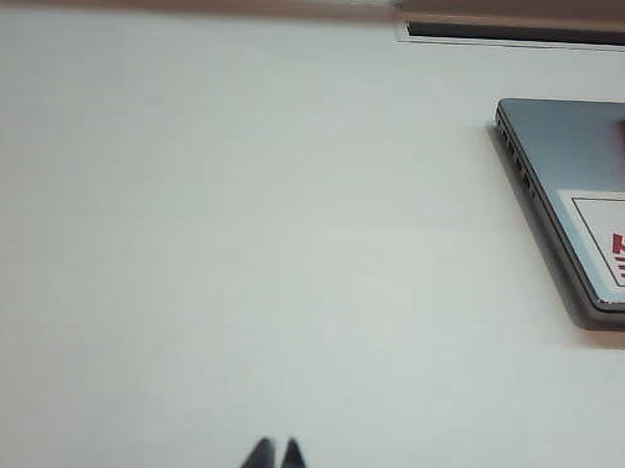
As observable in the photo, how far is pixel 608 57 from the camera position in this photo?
0.582 m

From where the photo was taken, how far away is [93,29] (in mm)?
590

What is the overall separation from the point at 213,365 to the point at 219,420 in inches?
1.12

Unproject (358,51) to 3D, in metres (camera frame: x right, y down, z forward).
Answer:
(0.047, -0.185, 0.570)

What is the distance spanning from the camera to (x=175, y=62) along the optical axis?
530mm

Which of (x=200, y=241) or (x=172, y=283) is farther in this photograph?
(x=200, y=241)

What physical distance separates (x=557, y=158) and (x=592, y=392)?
17.5 cm

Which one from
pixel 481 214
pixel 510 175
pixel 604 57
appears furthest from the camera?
pixel 604 57

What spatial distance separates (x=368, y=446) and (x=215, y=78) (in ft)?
1.224

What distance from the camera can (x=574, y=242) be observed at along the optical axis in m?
0.299

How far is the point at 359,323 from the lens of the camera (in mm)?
277

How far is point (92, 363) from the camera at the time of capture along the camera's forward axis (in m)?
0.256

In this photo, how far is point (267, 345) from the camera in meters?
0.265

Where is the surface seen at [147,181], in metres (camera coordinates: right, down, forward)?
(-0.107, -0.034, 0.372)

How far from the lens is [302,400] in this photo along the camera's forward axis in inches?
9.51

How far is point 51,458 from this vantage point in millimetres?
220

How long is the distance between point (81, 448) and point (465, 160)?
0.998ft

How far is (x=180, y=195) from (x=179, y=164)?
0.038m

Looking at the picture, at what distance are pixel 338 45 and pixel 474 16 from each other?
20.2 cm

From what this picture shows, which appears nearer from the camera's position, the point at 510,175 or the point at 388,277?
the point at 388,277

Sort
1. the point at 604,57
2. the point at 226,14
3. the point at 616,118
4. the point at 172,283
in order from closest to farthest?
1. the point at 172,283
2. the point at 616,118
3. the point at 604,57
4. the point at 226,14

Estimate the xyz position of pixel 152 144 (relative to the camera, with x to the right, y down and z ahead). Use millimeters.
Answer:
(-115, -64, 411)

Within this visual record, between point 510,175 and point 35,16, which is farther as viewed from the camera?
point 35,16
